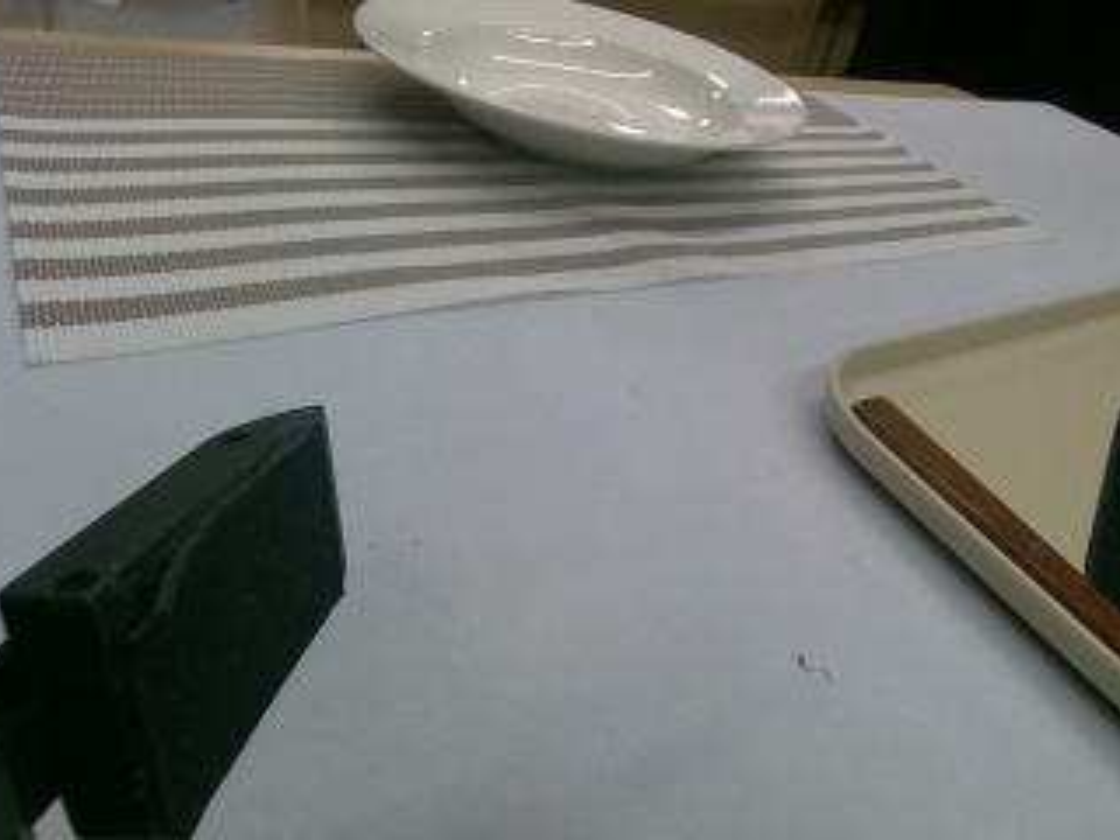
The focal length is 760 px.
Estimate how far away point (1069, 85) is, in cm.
113.5
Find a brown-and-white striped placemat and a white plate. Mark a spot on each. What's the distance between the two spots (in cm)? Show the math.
Brown-and-white striped placemat: at (253, 197), depth ≈ 25.9 cm
White plate: at (593, 85), depth ≈ 40.9 cm
Gap across the image ≈ 15.1 cm
Depth gap = 40.9 − 25.9 = 15.0 cm
Straight-line distance = √(gap across the image² + depth gap²) = √(15.1² + 15.0²) = 21.3 cm
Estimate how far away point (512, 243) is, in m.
0.272
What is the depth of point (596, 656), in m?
0.151
